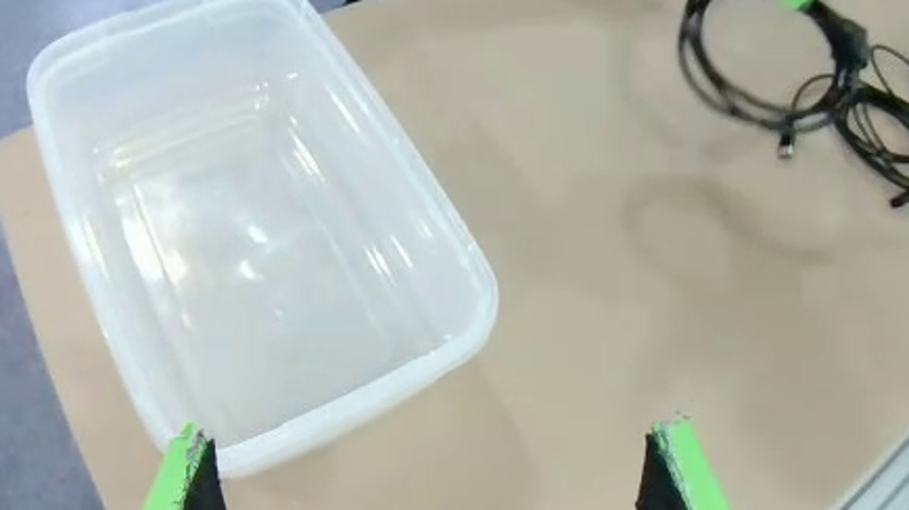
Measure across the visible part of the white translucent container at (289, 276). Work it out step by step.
True span: about 21.2 cm
Edges: (86, 289), (410, 142)
Apparent span = sqrt((410 - 86)^2 + (289 - 142)^2) = 356 px
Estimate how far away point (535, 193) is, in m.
0.61
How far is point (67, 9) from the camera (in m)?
1.85
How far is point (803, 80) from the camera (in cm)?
72.9
